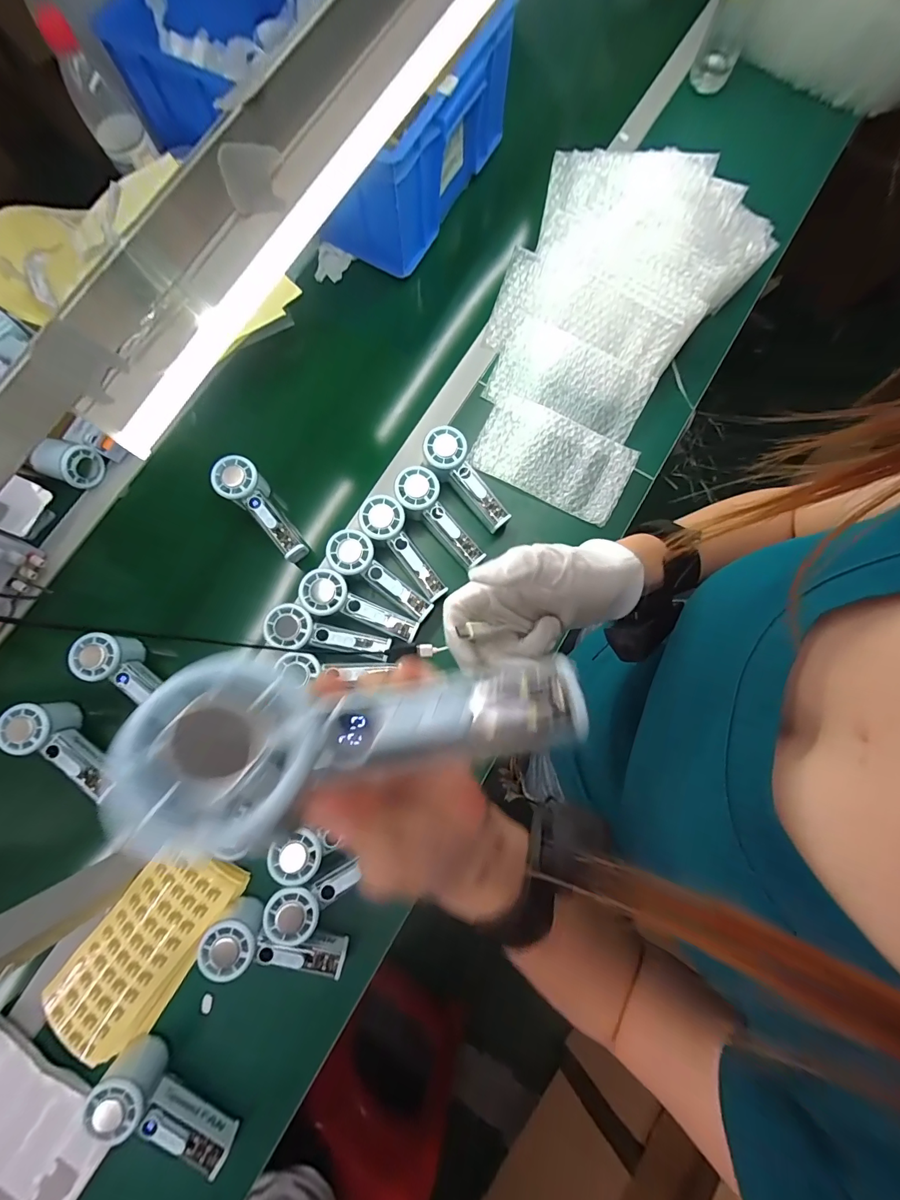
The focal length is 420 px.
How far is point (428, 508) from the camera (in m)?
0.540
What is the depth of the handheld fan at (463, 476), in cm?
56.2
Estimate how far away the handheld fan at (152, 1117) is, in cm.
44.0
